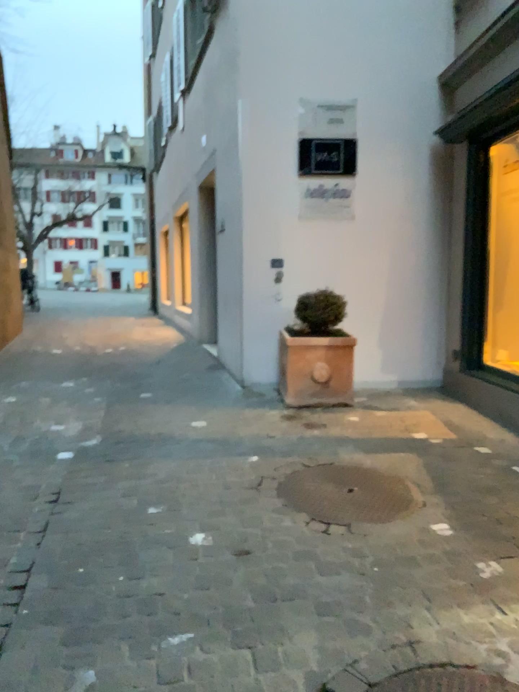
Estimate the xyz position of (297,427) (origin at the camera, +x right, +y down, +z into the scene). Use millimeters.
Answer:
(271, 616, 3998)

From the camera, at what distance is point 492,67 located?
4.02 m

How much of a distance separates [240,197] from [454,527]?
10.9 feet

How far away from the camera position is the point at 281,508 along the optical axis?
2.76 m

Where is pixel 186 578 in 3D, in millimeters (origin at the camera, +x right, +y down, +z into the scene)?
(-270, 903, 2164)

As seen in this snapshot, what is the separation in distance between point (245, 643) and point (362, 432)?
7.20ft

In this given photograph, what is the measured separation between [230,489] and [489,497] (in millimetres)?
1279

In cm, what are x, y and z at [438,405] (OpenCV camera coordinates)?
(139, 52, 447)

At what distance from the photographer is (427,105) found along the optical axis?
495 cm

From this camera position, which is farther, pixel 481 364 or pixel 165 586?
pixel 481 364

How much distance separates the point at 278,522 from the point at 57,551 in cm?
96

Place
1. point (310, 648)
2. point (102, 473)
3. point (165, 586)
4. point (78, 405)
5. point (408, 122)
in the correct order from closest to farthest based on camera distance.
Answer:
point (310, 648), point (165, 586), point (102, 473), point (78, 405), point (408, 122)

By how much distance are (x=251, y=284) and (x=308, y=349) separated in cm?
86

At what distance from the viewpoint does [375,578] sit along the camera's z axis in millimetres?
2150

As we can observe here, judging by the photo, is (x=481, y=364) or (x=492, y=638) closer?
(x=492, y=638)

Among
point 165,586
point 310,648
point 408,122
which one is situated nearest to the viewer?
point 310,648

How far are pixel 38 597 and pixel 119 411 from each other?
238 cm

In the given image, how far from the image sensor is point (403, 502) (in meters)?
2.79

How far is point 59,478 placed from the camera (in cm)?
314

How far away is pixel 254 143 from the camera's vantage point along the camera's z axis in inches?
195

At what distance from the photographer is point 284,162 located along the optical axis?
4.97 m

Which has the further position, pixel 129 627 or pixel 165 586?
pixel 165 586

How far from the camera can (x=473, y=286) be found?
15.1 ft
